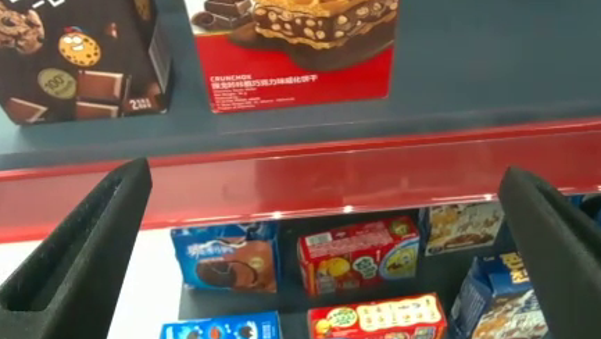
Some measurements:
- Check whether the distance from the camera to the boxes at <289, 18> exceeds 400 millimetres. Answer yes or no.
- no
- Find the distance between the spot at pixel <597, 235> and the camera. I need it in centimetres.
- It's about 9.7 centimetres away.
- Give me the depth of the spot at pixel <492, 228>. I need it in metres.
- Roughly 0.555 metres.
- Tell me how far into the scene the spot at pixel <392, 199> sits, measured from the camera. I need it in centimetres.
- Close to 22.1 centimetres.
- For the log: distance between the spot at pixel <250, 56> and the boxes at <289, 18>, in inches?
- I get 0.9 inches.
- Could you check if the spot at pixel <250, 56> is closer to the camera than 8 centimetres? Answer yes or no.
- no
